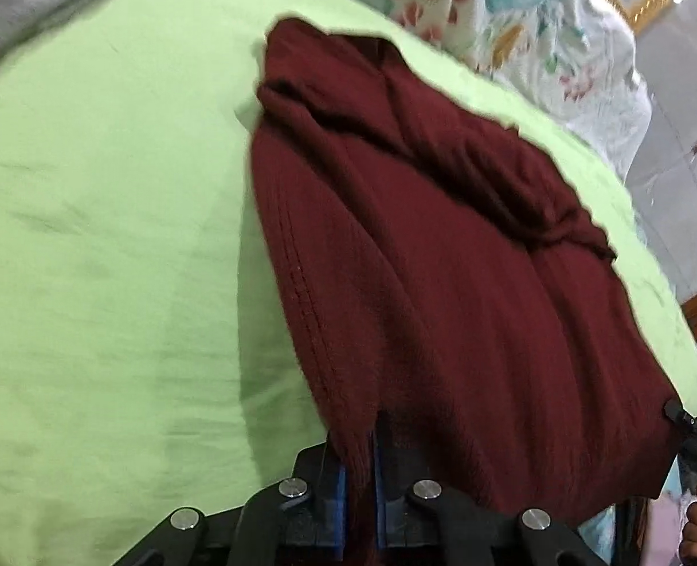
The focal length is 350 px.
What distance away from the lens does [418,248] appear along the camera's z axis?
0.678 ft

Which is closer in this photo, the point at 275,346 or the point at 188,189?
the point at 275,346

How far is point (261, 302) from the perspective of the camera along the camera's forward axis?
136 millimetres

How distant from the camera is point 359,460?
9.2 centimetres

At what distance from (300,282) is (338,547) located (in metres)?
0.10

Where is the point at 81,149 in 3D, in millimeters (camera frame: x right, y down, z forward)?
(-134, -72, 133)

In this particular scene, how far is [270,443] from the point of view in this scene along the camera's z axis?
0.353 feet

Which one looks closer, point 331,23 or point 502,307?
point 502,307

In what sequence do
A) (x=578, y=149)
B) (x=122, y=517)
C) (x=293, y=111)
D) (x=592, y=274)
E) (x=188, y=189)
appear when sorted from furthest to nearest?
(x=578, y=149)
(x=592, y=274)
(x=293, y=111)
(x=188, y=189)
(x=122, y=517)

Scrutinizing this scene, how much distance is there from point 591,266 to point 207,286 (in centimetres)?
40.3

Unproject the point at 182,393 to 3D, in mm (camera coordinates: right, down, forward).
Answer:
(-54, 35, 102)

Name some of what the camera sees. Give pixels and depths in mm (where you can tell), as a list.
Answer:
- green bedsheet (80, 231): 113 mm
- floral quilt (539, 30)
- maroon sweater (424, 288): 187 mm

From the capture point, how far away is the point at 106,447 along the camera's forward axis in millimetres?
81

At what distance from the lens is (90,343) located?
95mm

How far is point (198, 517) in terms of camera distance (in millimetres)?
59

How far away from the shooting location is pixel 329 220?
0.16 meters

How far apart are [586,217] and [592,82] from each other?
61.8 centimetres

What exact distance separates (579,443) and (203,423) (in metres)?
0.23
